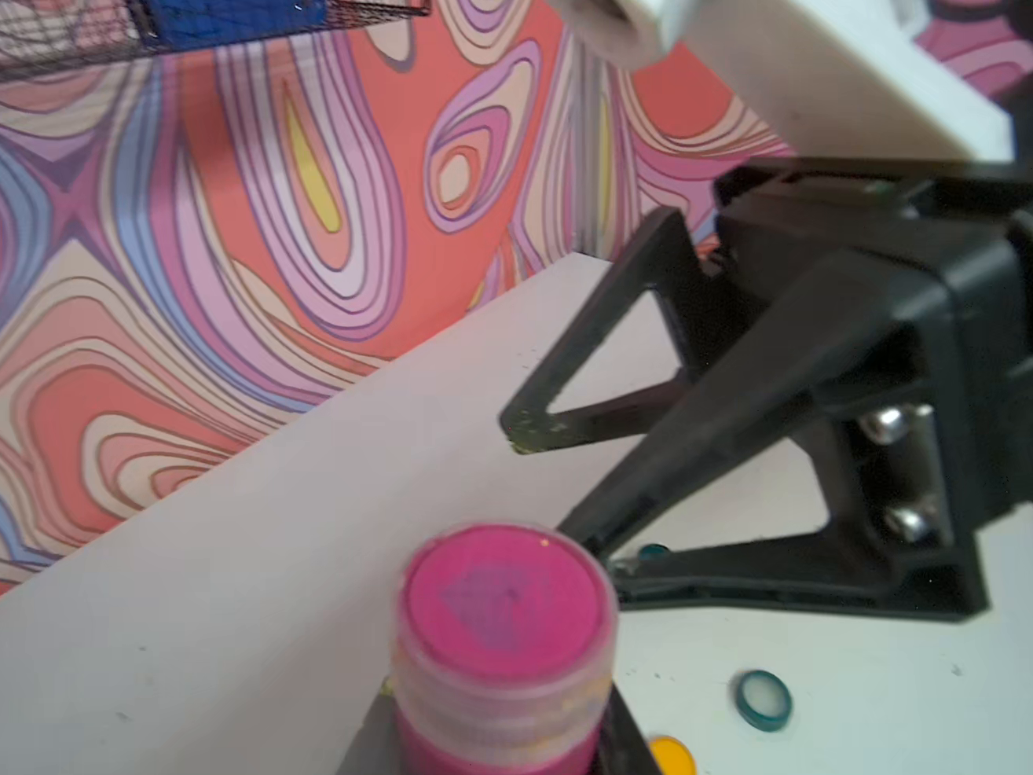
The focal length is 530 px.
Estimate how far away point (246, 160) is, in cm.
53.5
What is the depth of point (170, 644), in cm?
43.6
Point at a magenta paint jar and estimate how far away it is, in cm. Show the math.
Position in the image: (504, 596)
Edges: (393, 686), (605, 702)
Span in pixels = √((605 − 393)² + (702 − 686)²) = 213 px
Actual span ≈ 3.0 cm
Distance from the camera = focal length × actual span / span in pixels = 530 × 3.0 / 213 = 7.5 cm
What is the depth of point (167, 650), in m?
0.433
